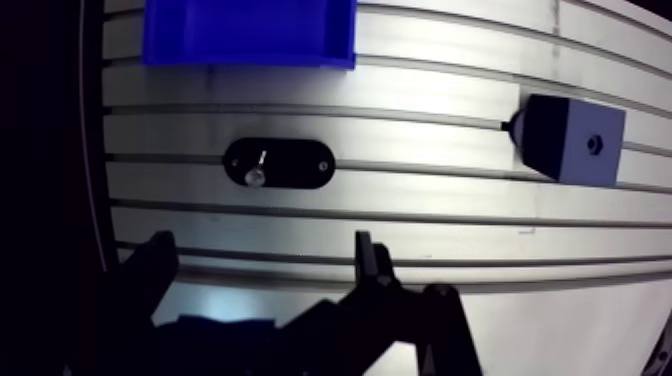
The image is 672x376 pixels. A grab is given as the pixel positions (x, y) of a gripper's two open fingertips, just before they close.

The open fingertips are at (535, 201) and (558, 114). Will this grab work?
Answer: No

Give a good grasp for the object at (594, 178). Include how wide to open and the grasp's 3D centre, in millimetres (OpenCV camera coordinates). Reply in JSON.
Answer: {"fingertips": [[549, 182], [574, 93]], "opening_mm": 90, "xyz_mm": [219, -57, 312]}

